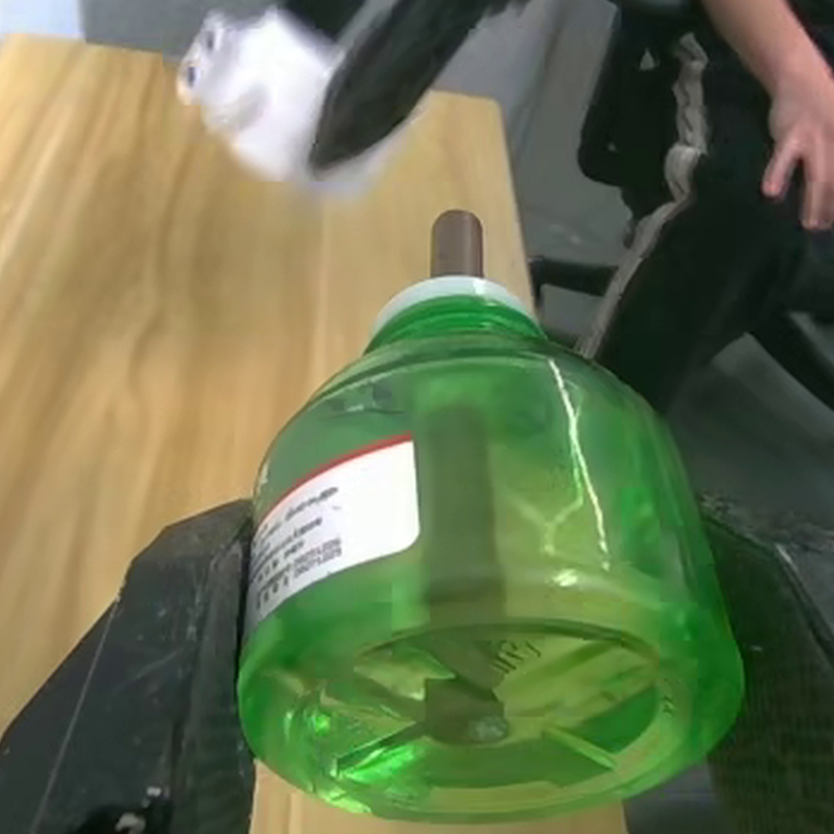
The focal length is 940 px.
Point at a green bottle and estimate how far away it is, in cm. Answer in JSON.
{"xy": [491, 639], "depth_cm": 7.0}
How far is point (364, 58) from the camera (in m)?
0.282
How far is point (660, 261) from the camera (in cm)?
93.3
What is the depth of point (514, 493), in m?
0.073
